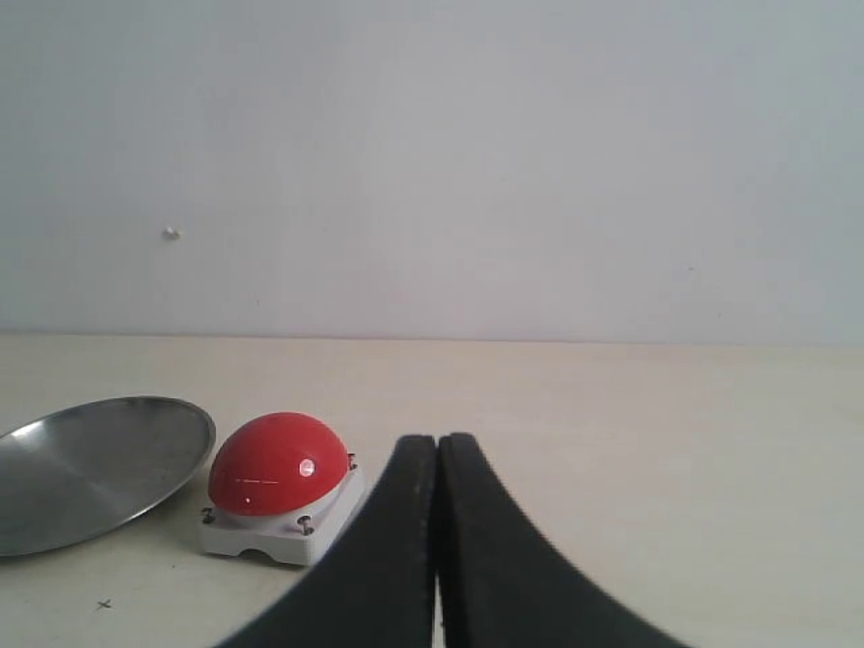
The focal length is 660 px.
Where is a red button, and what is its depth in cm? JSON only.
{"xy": [284, 459], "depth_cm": 42.3}
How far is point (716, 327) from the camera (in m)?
0.676
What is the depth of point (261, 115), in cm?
67.2
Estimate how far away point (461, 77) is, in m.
0.623
